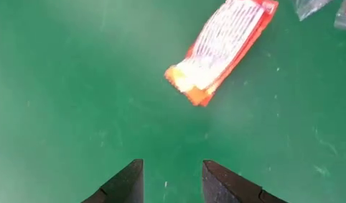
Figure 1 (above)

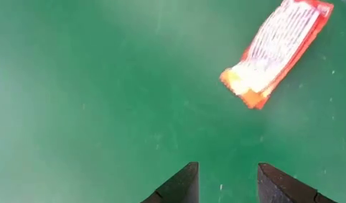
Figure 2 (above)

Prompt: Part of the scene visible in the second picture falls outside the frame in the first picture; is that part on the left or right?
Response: left

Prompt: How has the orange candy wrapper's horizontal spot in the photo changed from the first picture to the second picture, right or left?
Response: right

